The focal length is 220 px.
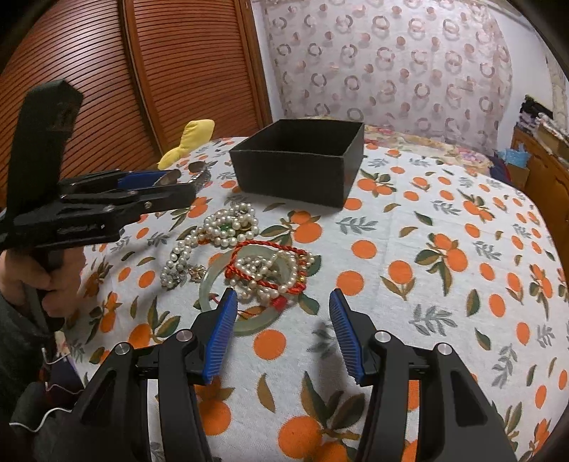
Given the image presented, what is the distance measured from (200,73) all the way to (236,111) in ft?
1.074

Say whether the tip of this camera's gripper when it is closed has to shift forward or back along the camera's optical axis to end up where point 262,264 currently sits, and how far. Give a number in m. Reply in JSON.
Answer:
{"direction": "forward", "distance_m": 0.035}

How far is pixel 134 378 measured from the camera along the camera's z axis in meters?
0.054

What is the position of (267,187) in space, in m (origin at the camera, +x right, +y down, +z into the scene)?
(-0.018, -0.058, 0.237)

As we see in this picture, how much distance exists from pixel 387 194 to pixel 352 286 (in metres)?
0.127

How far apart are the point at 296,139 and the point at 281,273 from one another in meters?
0.232

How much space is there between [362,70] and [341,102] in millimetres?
393

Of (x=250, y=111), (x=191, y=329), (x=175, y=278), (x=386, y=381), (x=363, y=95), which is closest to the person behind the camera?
(x=386, y=381)

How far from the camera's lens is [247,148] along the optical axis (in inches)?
9.77

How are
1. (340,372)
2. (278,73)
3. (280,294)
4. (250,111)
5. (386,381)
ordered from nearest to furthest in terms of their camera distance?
(386,381) → (340,372) → (280,294) → (250,111) → (278,73)

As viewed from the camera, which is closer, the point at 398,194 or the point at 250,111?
the point at 398,194

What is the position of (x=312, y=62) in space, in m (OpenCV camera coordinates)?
(0.277, -1.660, 1.541)

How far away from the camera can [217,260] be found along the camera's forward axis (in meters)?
0.187

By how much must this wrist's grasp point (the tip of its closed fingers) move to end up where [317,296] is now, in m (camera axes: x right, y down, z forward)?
(0.023, 0.003, 0.020)

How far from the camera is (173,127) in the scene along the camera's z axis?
2.493 ft

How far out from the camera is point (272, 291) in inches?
5.63

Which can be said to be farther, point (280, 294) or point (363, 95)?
point (363, 95)

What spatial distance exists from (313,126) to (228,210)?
0.175 meters

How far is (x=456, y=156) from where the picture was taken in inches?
33.47

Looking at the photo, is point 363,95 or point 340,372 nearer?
point 340,372

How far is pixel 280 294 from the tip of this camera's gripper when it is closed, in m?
0.013

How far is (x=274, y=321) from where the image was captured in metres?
0.141

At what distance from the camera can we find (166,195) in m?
0.131

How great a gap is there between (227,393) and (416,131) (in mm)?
2184

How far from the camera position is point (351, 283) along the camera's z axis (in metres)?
0.152

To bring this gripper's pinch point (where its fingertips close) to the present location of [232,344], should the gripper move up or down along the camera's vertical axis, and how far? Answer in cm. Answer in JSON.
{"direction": "down", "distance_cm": 3.3}

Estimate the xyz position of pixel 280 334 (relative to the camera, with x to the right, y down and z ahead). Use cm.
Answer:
(-0.2, 6.1, 13.3)
